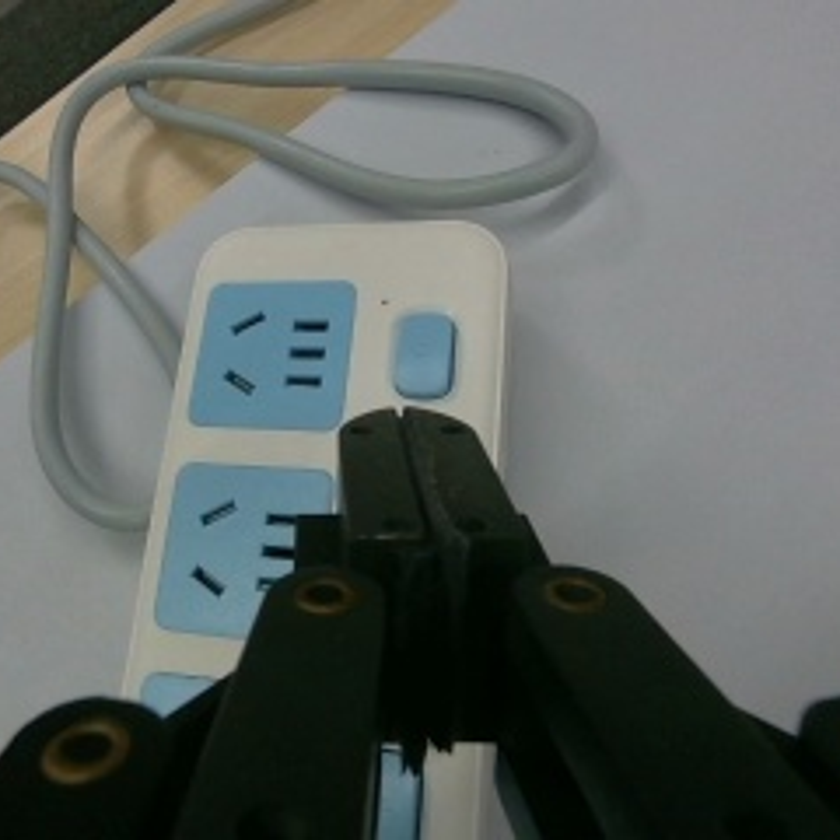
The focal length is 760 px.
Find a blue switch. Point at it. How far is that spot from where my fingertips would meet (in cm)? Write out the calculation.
Where the fingertips would meet: at (408, 464), depth: about 11.2 cm
Blue switch: at (428, 351), depth: about 15.5 cm
Forward = object depth - fingertip depth = 15.5 - 11.2 = 4.3 cm
Right of the fingertips: about 0.8 cm
Down from the fingertips: about -2.0 cm
Distance = sqrt(forward^2 + right^2 + down^2) = sqrt(4.3^2 + 0.8^2 + (-2.0)^2) = 4.8 cm
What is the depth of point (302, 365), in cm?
16.1
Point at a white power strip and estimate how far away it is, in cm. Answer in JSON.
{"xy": [299, 351], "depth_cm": 16.5}
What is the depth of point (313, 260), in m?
0.17
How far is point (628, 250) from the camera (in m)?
0.18
